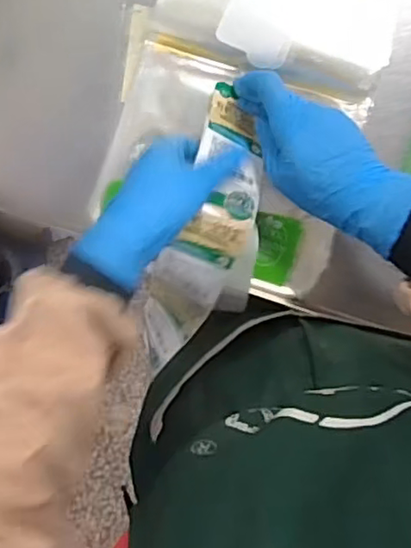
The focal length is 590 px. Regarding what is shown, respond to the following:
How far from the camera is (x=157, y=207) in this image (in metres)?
0.432

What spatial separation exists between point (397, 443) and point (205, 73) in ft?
1.155

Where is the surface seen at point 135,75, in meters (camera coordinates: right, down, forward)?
(-0.065, -0.187, 0.529)

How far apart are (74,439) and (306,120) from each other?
0.283 meters

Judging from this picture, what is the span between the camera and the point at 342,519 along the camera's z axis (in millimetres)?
286

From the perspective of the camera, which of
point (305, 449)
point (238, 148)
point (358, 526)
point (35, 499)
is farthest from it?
point (238, 148)

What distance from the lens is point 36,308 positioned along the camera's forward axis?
1.209ft

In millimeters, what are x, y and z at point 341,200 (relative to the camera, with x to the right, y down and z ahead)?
(99, -56, 440)

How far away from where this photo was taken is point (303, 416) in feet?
1.120

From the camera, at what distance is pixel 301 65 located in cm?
51.0

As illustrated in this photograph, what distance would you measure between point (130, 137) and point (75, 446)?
0.914ft

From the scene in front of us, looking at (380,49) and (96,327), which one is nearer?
(96,327)

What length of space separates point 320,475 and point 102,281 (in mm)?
182

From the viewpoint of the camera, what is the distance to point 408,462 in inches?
11.97

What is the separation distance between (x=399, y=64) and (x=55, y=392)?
409mm

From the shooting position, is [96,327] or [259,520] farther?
[96,327]

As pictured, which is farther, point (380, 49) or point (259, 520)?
point (380, 49)

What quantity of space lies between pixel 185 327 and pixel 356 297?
0.161m

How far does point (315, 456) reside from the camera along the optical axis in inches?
12.44

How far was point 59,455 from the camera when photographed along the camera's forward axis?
379 millimetres

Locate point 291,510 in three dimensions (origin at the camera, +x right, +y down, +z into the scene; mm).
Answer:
(37, 104, 293)

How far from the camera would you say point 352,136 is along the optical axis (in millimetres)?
455

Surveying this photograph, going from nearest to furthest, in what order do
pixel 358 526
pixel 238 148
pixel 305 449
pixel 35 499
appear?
1. pixel 358 526
2. pixel 305 449
3. pixel 35 499
4. pixel 238 148
